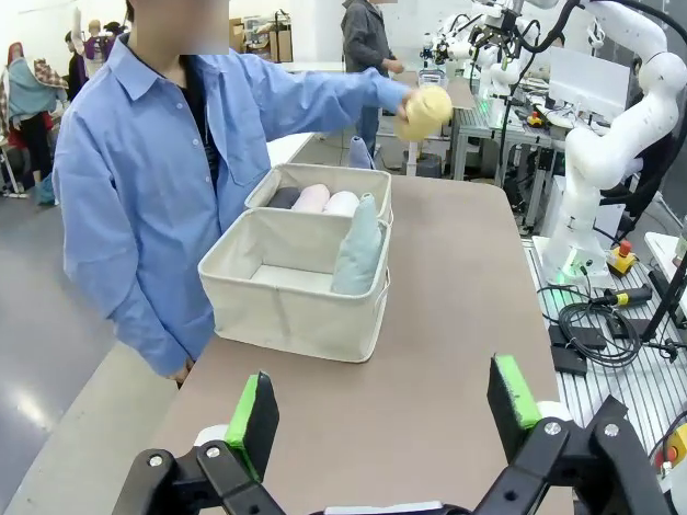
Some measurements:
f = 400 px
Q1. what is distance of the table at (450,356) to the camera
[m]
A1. Approx. 0.63 metres.

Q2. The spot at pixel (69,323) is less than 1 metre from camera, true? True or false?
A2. False.

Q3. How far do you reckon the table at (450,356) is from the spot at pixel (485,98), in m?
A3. Approx. 2.60 metres.

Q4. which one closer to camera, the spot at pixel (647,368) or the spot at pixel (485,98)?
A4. The spot at pixel (647,368).

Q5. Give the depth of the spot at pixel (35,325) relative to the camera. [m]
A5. Approx. 1.88 metres.

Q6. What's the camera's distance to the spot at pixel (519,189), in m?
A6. Approx. 2.78 metres.

